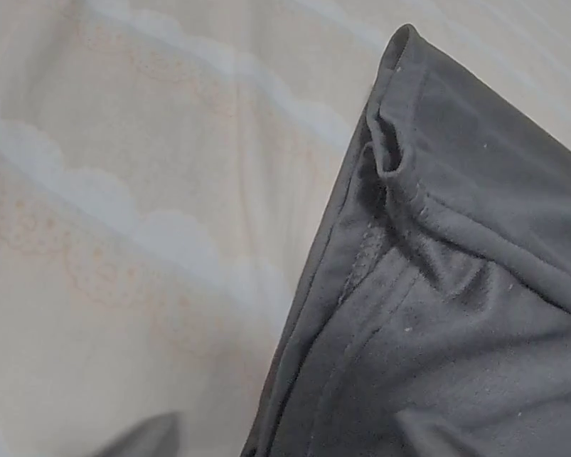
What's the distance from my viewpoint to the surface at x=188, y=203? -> Approximately 113 mm.
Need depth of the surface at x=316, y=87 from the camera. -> 152 mm, roughly.
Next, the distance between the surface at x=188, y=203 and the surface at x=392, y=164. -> Straight line: 79 mm.
